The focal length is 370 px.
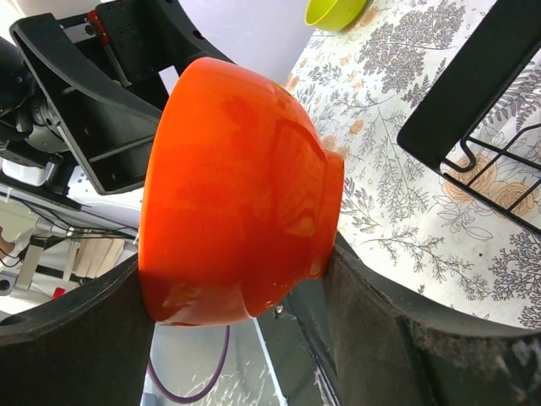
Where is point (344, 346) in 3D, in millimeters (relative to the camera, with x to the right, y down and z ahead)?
(23, 45, 116)

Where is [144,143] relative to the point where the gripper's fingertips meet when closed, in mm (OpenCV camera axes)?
(-56, -52, 45)

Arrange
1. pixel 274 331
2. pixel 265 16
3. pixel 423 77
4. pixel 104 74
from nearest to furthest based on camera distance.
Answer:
pixel 104 74 → pixel 423 77 → pixel 274 331 → pixel 265 16

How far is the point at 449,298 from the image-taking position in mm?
273

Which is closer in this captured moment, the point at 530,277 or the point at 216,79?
the point at 216,79

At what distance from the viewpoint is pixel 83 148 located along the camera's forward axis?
0.634ft

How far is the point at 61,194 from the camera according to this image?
0.55 m

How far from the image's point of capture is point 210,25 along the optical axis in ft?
2.17

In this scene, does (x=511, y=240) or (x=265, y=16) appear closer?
(x=511, y=240)

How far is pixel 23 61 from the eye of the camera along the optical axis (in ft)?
0.78

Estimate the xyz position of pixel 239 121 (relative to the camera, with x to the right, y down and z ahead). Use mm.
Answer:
(-10, -25, 111)

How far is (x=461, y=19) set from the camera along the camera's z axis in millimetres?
369

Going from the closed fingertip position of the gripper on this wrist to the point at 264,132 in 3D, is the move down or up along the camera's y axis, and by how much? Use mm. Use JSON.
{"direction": "up", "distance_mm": 42}

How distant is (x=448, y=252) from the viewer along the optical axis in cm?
28.7

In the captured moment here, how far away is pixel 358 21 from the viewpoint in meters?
0.54

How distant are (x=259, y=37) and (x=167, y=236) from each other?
2.217 feet

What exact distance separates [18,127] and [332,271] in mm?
260

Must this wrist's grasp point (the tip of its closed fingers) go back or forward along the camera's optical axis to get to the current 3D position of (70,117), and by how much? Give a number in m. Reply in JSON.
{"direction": "forward", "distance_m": 0.039}

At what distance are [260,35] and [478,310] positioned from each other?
610 mm

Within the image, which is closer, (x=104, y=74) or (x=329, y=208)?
(x=329, y=208)

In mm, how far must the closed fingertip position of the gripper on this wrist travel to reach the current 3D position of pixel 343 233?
264

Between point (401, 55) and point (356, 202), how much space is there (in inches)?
7.08

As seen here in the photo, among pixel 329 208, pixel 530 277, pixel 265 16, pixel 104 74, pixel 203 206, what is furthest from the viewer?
pixel 265 16

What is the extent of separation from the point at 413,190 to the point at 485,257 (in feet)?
0.30

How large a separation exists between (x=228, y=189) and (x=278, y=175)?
0.02 metres

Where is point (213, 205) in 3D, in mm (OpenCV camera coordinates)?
(-17, 1, 104)

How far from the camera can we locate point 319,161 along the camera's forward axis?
12.5 centimetres
